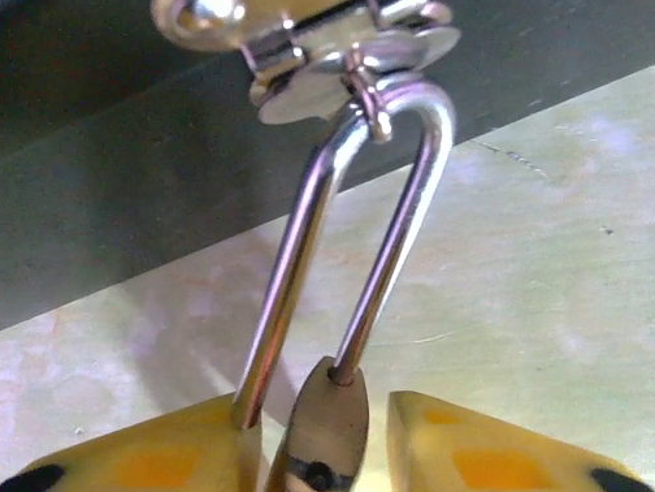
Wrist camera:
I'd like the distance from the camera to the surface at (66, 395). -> 12.1 cm
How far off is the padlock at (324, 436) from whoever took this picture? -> 8.3 cm
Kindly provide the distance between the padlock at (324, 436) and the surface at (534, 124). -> 7.4 cm
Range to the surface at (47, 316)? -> 12.4 cm
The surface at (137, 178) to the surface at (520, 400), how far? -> 8.2 cm
